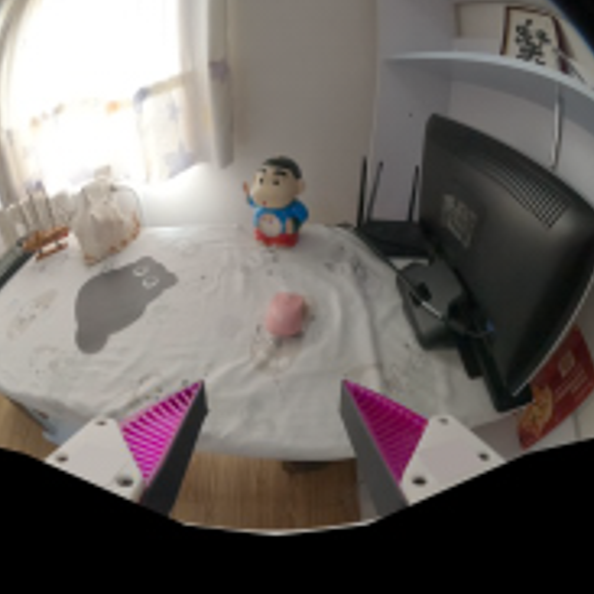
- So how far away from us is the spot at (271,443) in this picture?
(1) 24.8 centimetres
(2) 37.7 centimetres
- (2) 37.7 centimetres
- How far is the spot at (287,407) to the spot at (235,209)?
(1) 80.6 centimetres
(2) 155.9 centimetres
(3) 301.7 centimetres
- (1) 80.6 centimetres
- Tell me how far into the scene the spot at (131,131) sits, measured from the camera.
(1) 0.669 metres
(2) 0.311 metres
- (1) 0.669 metres
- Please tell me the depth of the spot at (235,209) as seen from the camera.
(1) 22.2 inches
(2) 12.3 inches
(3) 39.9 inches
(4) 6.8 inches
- (3) 39.9 inches
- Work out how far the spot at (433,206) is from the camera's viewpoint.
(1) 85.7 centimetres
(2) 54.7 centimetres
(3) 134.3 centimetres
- (2) 54.7 centimetres
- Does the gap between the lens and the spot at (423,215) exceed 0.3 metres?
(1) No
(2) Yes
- (2) Yes
